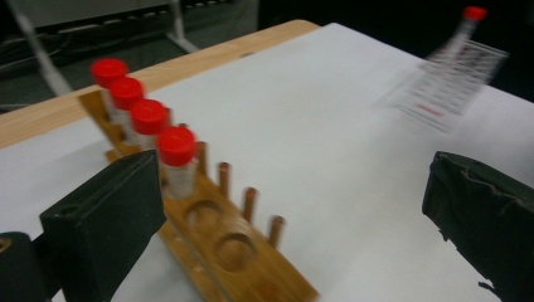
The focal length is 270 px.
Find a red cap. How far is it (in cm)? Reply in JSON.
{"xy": [176, 141], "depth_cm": 14.3}
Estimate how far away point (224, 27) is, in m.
2.047
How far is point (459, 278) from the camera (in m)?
0.239
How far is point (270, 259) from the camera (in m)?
0.150
